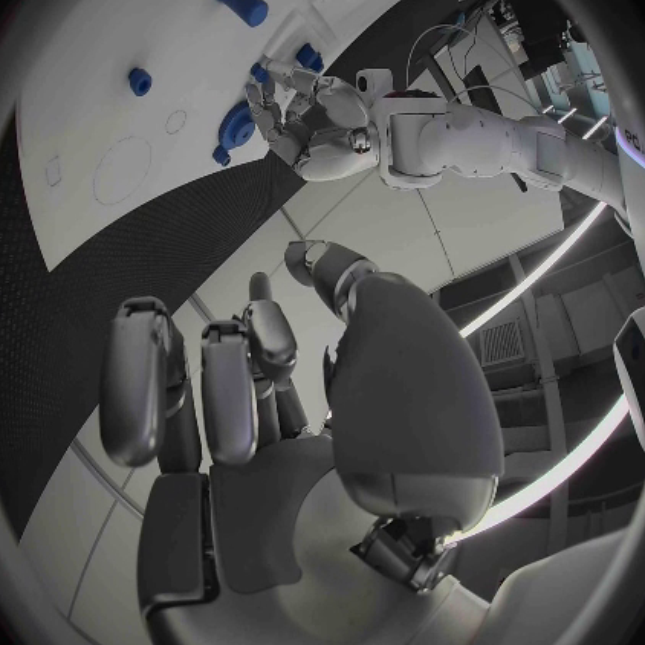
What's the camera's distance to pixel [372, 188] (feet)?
4.3 feet
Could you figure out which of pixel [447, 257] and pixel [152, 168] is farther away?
pixel [447, 257]
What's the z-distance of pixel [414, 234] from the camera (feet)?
4.4 feet
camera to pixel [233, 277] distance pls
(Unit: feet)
4.0 feet
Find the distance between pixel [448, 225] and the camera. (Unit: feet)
4.1 feet
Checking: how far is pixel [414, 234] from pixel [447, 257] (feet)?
1.0 feet
